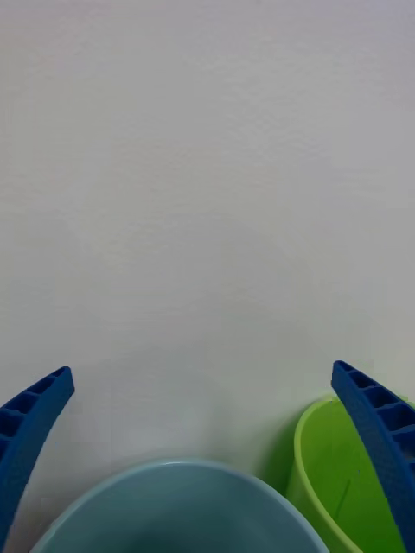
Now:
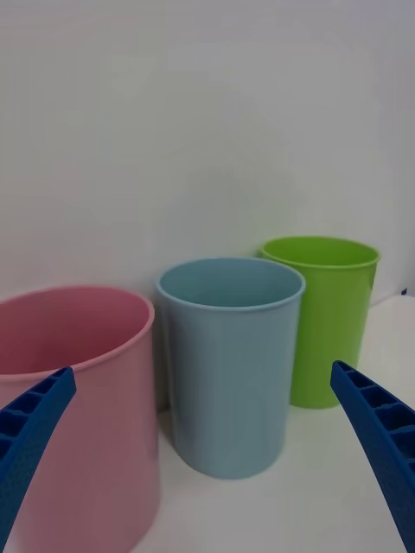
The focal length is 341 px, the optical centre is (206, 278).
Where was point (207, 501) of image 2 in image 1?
out of view
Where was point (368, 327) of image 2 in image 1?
out of view
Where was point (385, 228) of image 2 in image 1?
out of view
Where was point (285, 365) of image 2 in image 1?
out of view
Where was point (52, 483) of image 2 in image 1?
out of view
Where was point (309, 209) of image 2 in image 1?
[402, 357]
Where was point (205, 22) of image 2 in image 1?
out of view
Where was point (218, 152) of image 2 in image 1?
[232, 274]
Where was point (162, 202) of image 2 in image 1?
[86, 374]
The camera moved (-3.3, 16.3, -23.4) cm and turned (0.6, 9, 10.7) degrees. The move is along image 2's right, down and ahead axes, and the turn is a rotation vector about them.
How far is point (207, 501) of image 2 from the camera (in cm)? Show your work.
In image 1: out of view, so can't triangulate
Depth by eye ≈ 36.7 cm
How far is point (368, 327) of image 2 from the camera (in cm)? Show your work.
In image 1: out of view, so can't triangulate
Depth by eye ≈ 70.0 cm
